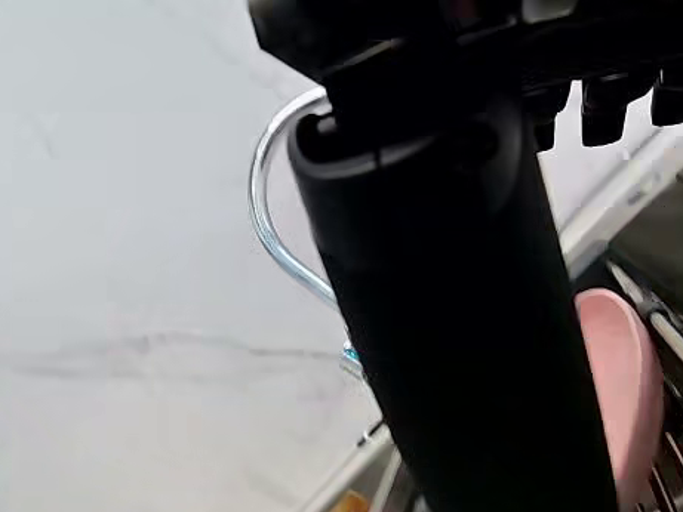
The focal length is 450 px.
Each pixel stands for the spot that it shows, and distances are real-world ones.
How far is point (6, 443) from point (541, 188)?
743 mm

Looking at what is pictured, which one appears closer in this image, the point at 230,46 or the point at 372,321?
the point at 372,321

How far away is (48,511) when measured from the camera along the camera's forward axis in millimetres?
606

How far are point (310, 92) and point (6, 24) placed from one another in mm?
325

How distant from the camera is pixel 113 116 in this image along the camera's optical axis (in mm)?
527

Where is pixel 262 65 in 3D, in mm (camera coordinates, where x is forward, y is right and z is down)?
(500, -80, -199)

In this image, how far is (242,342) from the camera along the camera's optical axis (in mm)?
542

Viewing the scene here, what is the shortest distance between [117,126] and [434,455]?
0.556m

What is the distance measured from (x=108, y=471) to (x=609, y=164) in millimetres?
694

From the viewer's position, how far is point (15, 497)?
0.609 m

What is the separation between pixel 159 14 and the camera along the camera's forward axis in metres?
0.508

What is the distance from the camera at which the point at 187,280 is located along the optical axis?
1.773 feet

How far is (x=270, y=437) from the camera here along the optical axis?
1.820 feet

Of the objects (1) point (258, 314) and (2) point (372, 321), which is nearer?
(2) point (372, 321)

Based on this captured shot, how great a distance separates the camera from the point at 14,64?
0.533 meters

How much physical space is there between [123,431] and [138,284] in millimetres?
188

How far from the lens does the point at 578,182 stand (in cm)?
46.8

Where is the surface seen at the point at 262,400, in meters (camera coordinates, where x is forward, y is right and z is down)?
(0.549, -0.094, 0.176)

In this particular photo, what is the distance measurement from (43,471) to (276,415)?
0.307m

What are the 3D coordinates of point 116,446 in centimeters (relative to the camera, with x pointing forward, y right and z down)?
(58.1, -27.6, 23.7)
